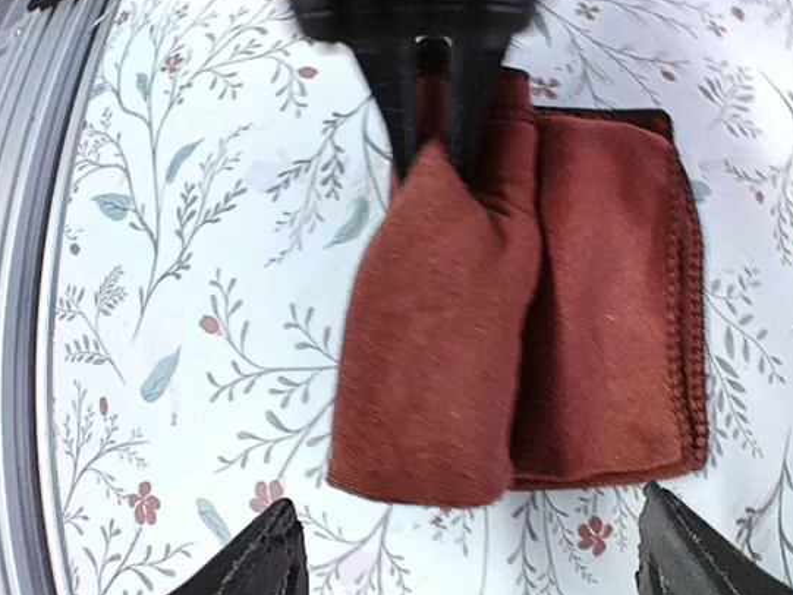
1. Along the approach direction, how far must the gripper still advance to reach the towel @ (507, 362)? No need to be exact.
around 5 cm
